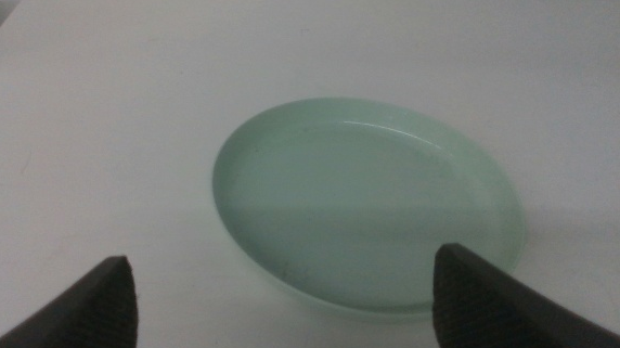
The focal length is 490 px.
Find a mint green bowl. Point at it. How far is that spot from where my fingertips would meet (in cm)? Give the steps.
Where the fingertips would meet: pixel (293, 279), depth ≈ 11.9 cm
Mint green bowl: pixel (353, 184), depth ≈ 31.7 cm
Forward = object depth − fingertip depth = 31.7 − 11.9 = 19.8 cm
Right of the fingertips ≈ 4.5 cm
Down from the fingertips ≈ -1.4 cm
Distance = √(forward² + right² + down²) = √(19.8² + 4.5² + (-1.4)²) = 20.4 cm
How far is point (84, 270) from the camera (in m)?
0.255
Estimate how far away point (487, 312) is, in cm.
9.3
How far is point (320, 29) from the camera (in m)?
0.504
